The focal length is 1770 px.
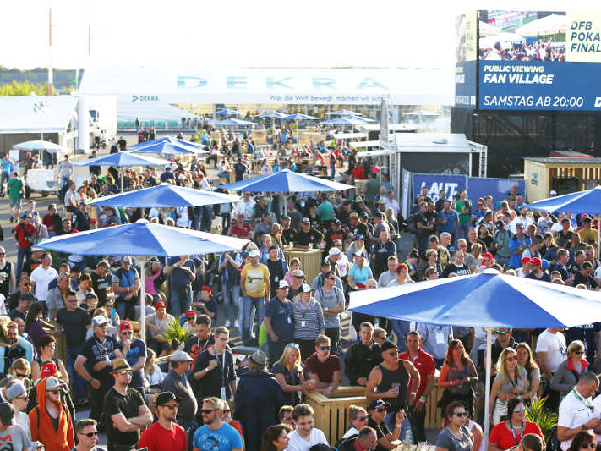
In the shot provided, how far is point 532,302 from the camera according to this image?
1416cm

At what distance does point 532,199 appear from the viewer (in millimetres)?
47520

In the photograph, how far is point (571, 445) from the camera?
45.2 ft

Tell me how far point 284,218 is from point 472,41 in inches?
1034

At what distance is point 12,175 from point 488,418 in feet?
163

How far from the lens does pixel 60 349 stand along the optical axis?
22053 mm

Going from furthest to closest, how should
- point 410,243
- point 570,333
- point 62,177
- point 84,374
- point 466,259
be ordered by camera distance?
point 62,177 > point 410,243 > point 466,259 > point 570,333 > point 84,374

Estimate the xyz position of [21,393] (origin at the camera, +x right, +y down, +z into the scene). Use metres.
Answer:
(-2.26, 1.36, 14.34)

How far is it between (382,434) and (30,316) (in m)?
5.97

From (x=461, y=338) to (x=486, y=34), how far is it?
119 ft

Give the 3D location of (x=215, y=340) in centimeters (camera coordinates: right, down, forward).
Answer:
(-83, 112, 1733)

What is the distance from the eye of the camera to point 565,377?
17.9 metres

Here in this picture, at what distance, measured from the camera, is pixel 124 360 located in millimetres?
15769

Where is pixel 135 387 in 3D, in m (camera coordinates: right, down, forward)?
(-1.61, 1.59, 17.37)

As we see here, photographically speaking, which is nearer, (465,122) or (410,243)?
(410,243)

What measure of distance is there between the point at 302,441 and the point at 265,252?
13914 millimetres

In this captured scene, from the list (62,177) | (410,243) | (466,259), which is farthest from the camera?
(62,177)

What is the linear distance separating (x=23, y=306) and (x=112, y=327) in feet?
6.21

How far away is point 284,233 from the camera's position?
33.2 meters

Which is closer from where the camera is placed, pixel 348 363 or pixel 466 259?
pixel 348 363

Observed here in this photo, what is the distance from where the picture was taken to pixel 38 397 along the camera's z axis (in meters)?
15.0

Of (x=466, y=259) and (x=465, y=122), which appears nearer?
(x=466, y=259)

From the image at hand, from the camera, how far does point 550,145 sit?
58088 millimetres
